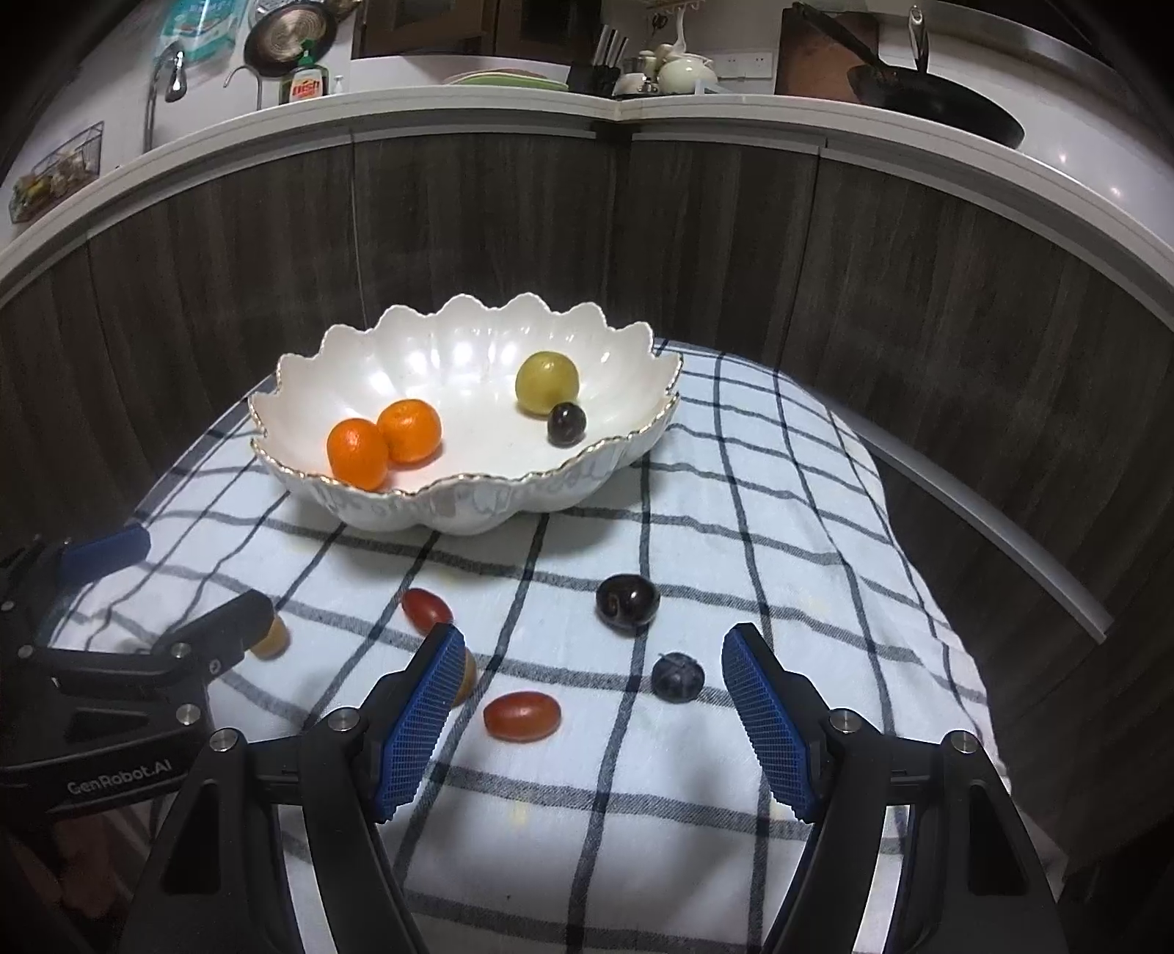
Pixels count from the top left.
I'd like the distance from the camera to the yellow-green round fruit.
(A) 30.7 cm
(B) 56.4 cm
(A) 30.7 cm
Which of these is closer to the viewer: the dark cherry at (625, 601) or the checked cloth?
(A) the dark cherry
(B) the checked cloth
(B) the checked cloth
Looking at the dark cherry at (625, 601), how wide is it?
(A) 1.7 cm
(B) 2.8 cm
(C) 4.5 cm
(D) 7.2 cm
(B) 2.8 cm
